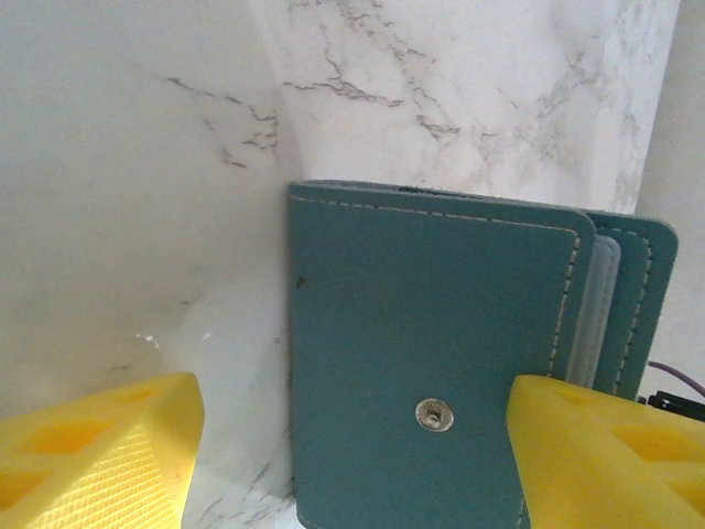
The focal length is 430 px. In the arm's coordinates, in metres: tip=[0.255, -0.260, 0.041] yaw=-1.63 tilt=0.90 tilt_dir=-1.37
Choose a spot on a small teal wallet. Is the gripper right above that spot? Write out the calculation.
Small teal wallet: pixel (430, 343)
Where the gripper would land: (264, 350)
Gap right in the image ≈ 0.015 m
Gap up in the image ≈ 0.011 m
Image right, in the arm's axes = (cos(yaw), sin(yaw)) = (cos(-1.63), sin(-1.63)) = (-0.059, -0.998)
Image up, in the arm's axes = (-sin(yaw), cos(yaw)) = (0.998, -0.059)
Move = gap right × image right + gap up × image up = 0.015 × (-0.059, -0.998) + 0.011 × (0.998, -0.059) = (0.010, -0.016) m
Target = tip + move = (0.255, -0.260) + (0.010, -0.016) = (0.265, -0.276) m
Distance to move = √(0.010² + (-0.016)²) = 0.019 m
Lined up (within 0.02 m)? 0.019 < 0.02, so yes
